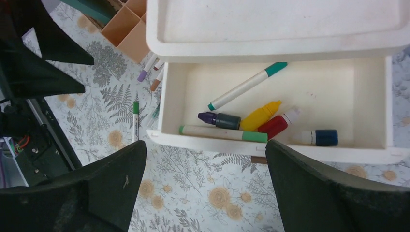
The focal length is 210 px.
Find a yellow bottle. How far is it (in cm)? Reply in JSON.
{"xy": [261, 116], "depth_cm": 27.1}
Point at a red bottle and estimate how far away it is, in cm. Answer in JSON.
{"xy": [275, 125], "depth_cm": 26.5}
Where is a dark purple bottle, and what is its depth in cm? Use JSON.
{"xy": [220, 119], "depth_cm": 28.3}
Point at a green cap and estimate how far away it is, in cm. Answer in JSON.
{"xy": [277, 68], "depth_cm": 28.1}
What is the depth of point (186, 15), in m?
0.246
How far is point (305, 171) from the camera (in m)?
0.090
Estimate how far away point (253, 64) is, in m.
0.293
